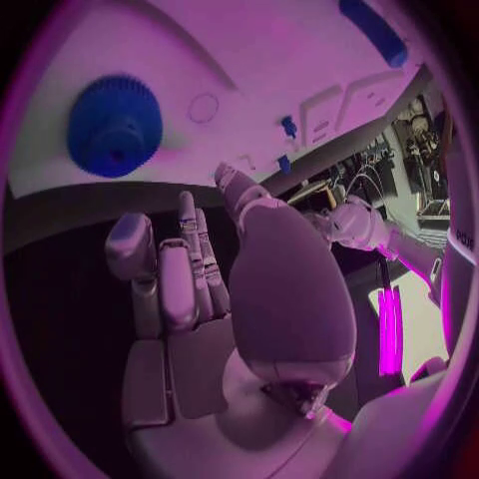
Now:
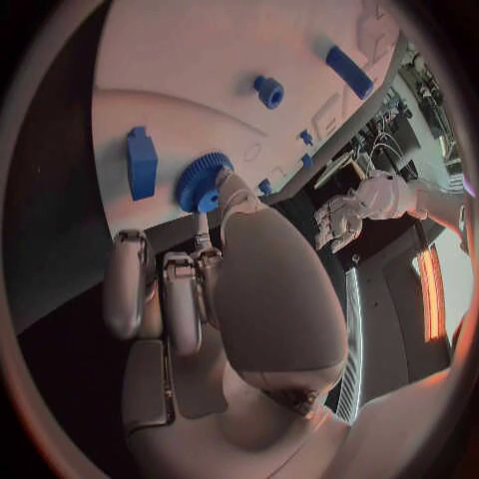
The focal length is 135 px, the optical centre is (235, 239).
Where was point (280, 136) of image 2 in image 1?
[255, 105]
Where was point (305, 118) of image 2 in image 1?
[295, 97]
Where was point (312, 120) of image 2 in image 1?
[302, 106]
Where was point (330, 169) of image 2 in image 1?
[305, 189]
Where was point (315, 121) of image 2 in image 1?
[305, 110]
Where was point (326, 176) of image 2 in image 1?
[300, 195]
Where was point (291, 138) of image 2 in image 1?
[270, 118]
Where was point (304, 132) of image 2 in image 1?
[289, 119]
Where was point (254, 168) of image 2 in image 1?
[212, 140]
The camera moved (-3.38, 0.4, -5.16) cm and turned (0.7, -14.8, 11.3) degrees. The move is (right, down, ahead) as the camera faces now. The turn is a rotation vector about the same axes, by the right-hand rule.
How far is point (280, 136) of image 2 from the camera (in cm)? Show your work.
In image 1: (255, 105)
Lens distortion: too large to triangulate
Estimated depth: about 14.6 cm
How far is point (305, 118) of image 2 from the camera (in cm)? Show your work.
In image 1: (295, 97)
Lens distortion: too large to triangulate
Estimated depth: about 13.7 cm
